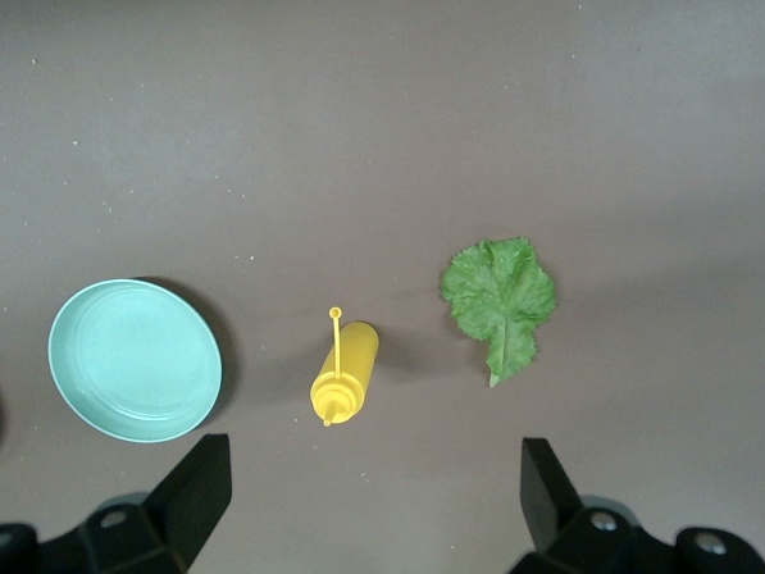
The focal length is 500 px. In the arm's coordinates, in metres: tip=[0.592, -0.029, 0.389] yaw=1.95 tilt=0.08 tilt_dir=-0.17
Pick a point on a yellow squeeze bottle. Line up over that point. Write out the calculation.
Yellow squeeze bottle: pixel (340, 387)
Where the gripper would land: (414, 257)
Offset right in the image ~ -0.035 m
Offset up in the image ~ -0.032 m
Image right, in the arm's axes = (cos(yaw), sin(yaw)) = (cos(1.95), sin(1.95)) = (-0.370, 0.929)
Image up, in the arm's axes = (-sin(yaw), cos(yaw)) = (-0.929, -0.370)
Move = offset right * image right + offset up * image up = -0.035 * (-0.370, 0.929) + (-0.032) * (-0.929, -0.370) = (0.043, -0.021) m
Target = tip + move = (0.592, -0.029) + (0.043, -0.021) = (0.635, -0.050) m
Distance to move = sqrt(0.043**2 + (-0.021)**2) = 0.048 m
Lined up before moving (within 0.02 m)? 0.048 >= 0.02, so no
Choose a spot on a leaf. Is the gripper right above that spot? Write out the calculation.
Leaf: pixel (496, 288)
Where the gripper would land: (414, 257)
Offset right in the image ~ 0.089 m
Offset up in the image ~ -0.036 m
Image right, in the arm's axes = (cos(yaw), sin(yaw)) = (cos(1.95), sin(1.95)) = (-0.370, 0.929)
Image up, in the arm's axes = (-sin(yaw), cos(yaw)) = (-0.929, -0.370)
Move = offset right * image right + offset up * image up = 0.089 * (-0.370, 0.929) + (-0.036) * (-0.929, -0.370) = (0.001, 0.096) m
Target = tip + move = (0.592, -0.029) + (0.001, 0.096) = (0.593, 0.067) m
Distance to move = sqrt(0.001**2 + 0.096**2) = 0.096 m
Lined up (within 0.02 m)? 0.096 >= 0.02, so no
